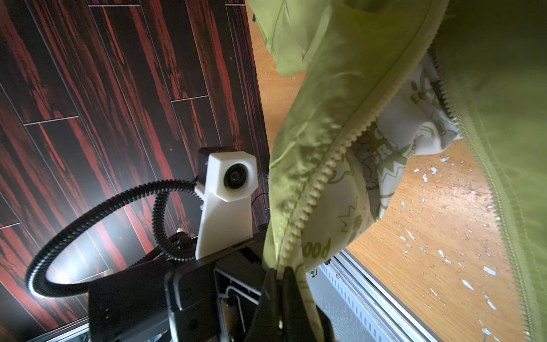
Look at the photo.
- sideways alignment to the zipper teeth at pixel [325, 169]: Right: 2.2 cm.
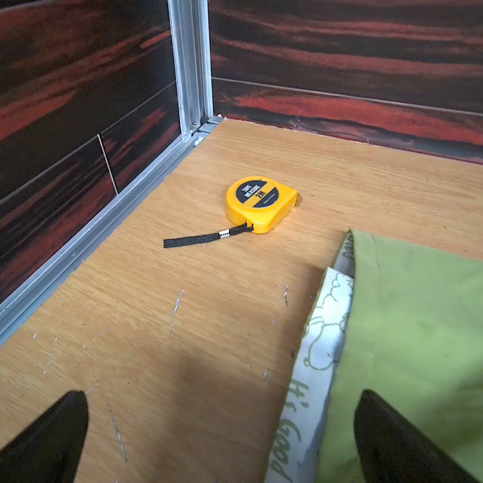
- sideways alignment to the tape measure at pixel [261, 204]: Right: 4.3 cm.
